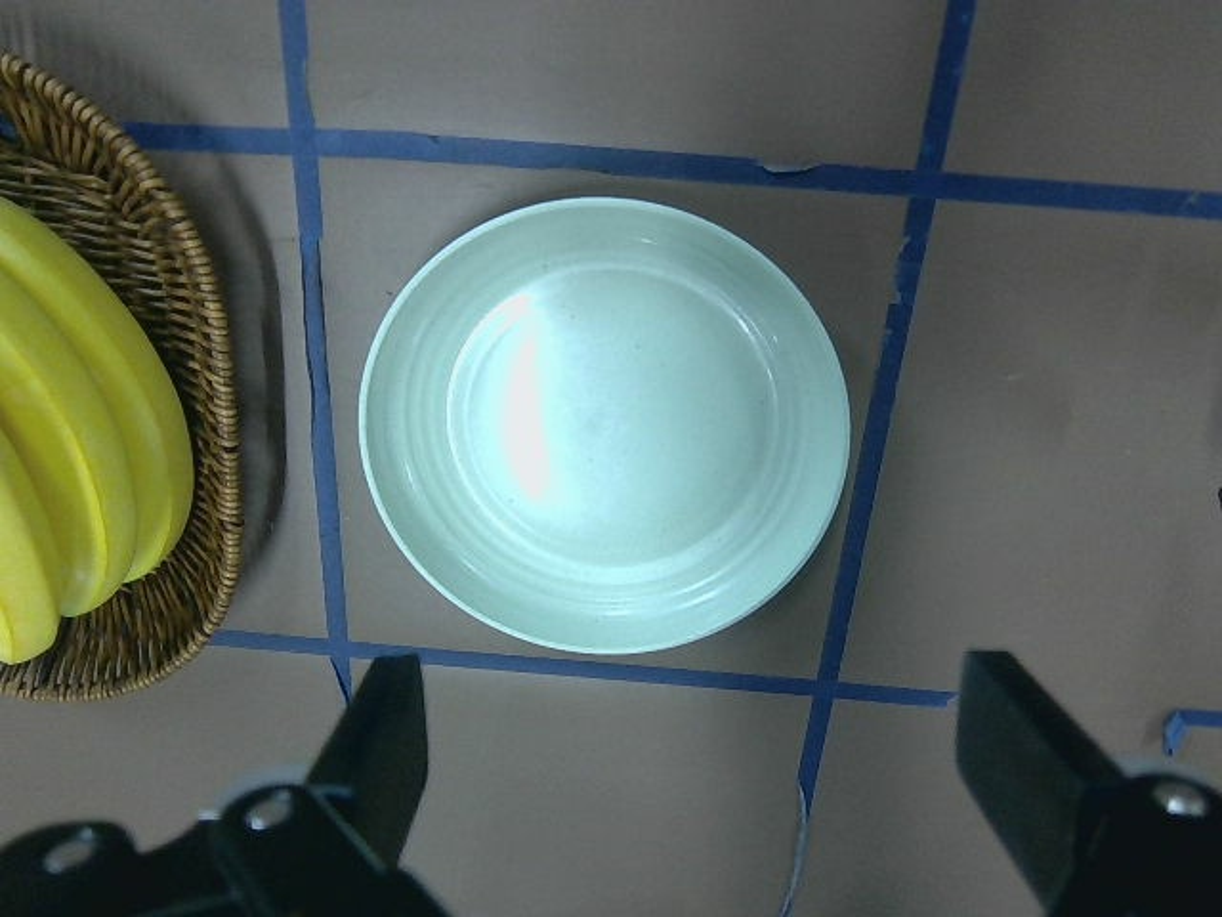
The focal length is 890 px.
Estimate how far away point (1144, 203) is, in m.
0.335
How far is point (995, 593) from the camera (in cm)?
40.6
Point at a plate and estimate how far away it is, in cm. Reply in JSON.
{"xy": [606, 426], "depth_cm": 37.6}
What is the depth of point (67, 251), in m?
0.336
